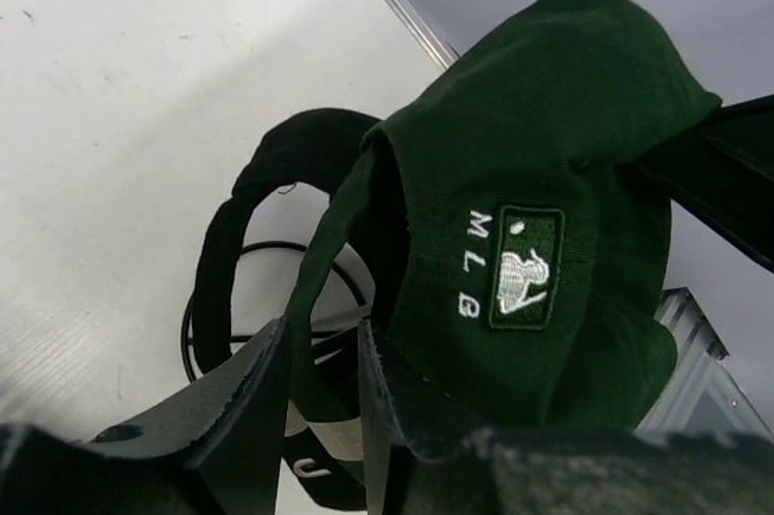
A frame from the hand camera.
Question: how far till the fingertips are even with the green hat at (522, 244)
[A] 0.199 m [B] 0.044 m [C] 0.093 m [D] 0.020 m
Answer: [D]

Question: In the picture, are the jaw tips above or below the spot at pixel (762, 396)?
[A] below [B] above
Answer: [B]

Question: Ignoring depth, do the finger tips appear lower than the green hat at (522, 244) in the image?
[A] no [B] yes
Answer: [B]

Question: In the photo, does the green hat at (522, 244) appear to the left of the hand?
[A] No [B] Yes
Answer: [A]

